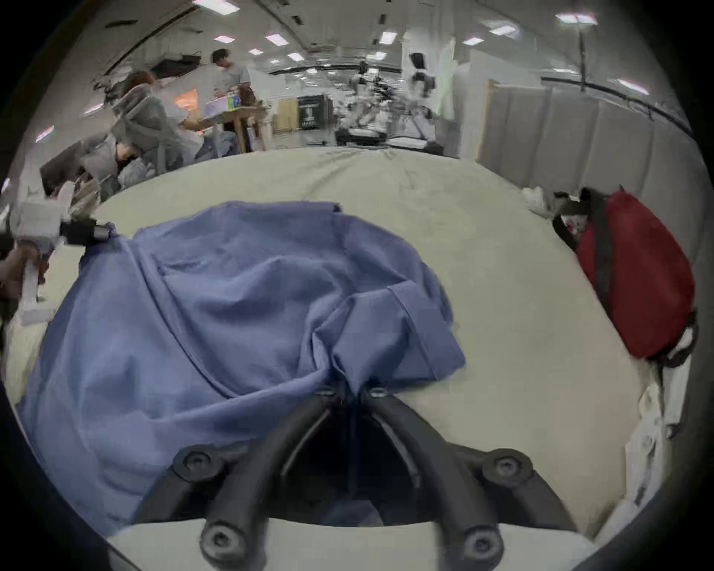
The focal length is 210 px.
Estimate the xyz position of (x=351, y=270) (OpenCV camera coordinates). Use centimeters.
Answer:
(-0.4, -1.2, 16.4)

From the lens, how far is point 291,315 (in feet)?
0.442

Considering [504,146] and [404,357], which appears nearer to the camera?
[404,357]

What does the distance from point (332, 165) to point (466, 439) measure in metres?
0.500

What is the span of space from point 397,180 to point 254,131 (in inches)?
66.58

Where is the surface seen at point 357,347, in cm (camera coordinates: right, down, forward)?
(0.0, 3.3, 10.8)

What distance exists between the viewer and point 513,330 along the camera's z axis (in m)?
0.136

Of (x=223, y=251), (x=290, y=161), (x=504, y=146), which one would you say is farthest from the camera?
(x=504, y=146)

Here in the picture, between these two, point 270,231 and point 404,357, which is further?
point 270,231

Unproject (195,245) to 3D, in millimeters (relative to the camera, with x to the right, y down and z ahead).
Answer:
(-169, -42, 178)

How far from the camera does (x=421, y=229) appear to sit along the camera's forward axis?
0.759 feet

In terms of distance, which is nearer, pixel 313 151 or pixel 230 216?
pixel 230 216

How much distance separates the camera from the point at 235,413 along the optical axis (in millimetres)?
86

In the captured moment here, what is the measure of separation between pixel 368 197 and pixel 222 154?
132.7 cm

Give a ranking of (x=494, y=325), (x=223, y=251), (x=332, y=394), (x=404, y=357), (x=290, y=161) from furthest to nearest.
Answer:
1. (x=290, y=161)
2. (x=223, y=251)
3. (x=494, y=325)
4. (x=404, y=357)
5. (x=332, y=394)

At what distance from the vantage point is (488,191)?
1.304 ft

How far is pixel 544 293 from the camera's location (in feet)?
0.557

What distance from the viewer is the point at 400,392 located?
0.336ft

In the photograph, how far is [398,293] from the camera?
128 mm

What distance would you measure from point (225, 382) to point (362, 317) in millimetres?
94

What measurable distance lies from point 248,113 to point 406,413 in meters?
1.889

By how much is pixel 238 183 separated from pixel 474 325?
446mm

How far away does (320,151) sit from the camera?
0.567m
